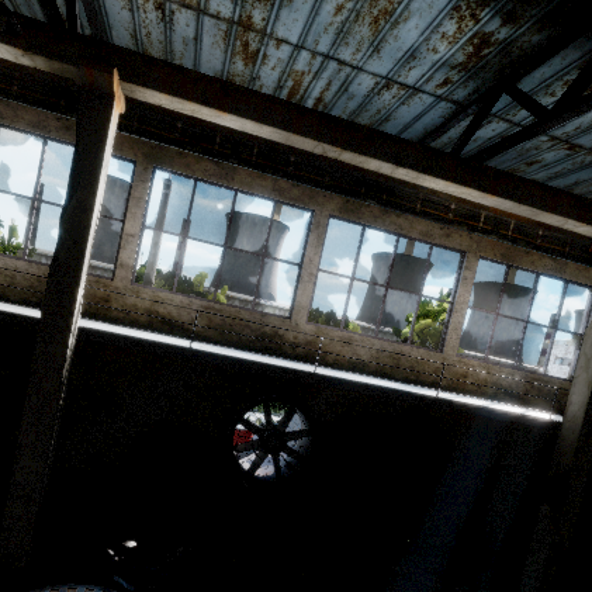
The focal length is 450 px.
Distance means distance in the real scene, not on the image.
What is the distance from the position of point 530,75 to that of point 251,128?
4.64 m

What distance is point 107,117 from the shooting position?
22.7ft

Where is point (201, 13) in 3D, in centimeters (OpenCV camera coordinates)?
(-163, -462, 812)

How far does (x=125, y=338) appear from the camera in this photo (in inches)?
290

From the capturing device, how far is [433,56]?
8.17 m

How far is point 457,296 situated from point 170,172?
24.8 ft

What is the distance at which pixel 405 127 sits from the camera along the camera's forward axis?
10491 mm

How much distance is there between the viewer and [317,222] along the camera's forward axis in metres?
10.9

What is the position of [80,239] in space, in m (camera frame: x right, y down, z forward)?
(-3.28, -0.81, 6.75)

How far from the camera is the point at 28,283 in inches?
364

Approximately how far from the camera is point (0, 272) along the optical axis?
9130 mm

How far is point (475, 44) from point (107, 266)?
49936mm

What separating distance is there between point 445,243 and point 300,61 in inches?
217

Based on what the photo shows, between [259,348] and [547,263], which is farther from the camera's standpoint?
[547,263]

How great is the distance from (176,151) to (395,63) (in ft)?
15.4

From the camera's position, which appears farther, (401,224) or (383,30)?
(401,224)

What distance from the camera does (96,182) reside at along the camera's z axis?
22.5 feet

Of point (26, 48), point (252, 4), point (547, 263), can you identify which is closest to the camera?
point (26, 48)

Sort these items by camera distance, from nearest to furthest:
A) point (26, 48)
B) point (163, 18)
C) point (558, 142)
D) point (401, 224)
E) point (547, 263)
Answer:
point (26, 48)
point (163, 18)
point (558, 142)
point (401, 224)
point (547, 263)

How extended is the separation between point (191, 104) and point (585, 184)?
9388 millimetres

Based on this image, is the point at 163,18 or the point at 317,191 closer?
the point at 163,18

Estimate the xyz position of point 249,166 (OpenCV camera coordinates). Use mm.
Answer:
(-1099, -2796, 10499)

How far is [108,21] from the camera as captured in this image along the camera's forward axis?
8759mm
